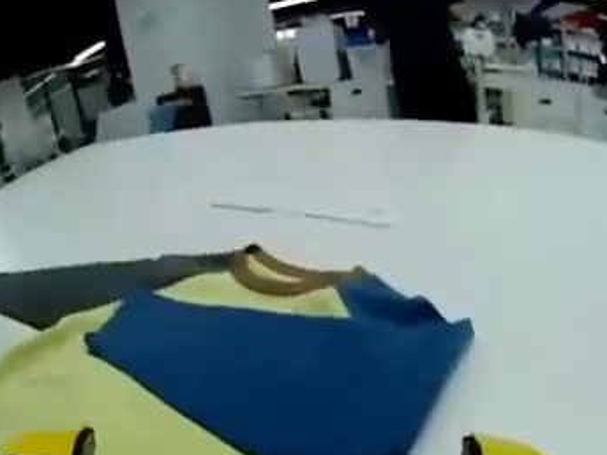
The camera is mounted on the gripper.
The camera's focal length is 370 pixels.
1. What's the camera depth reading for the blue sleeve at pixel (284, 383)? Use millimeters.
227 millimeters
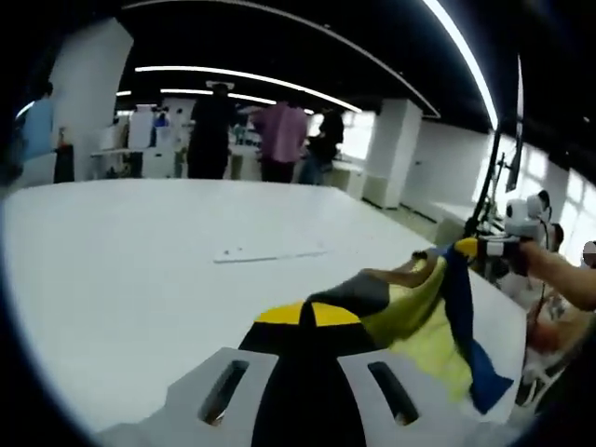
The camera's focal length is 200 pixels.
2. What's the camera depth reading for pixel (159, 275)? Use millimeters.
260 millimeters
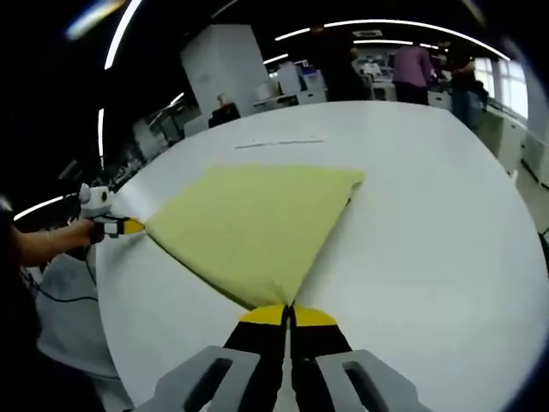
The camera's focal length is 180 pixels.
3. What's the camera depth reading for the white table at pixel (429, 215)? Use millimeters.
155 millimeters
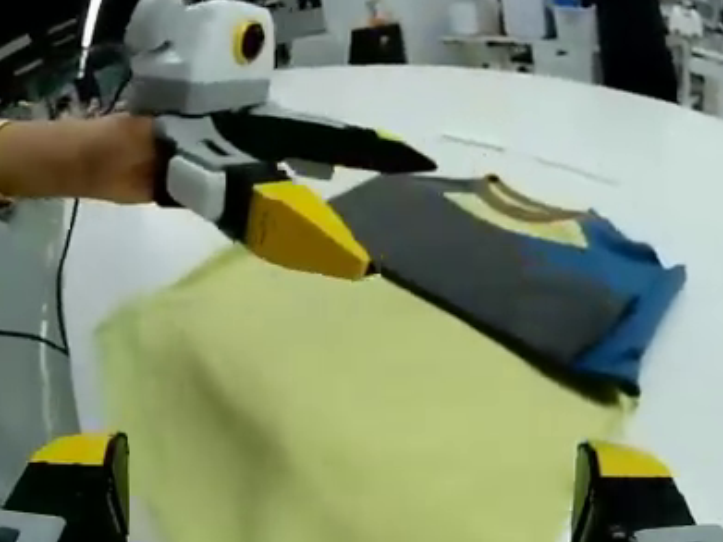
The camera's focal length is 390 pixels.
4. What's the camera depth reading for the folded garment at pixel (544, 271)? Use millimeters.
282 millimeters
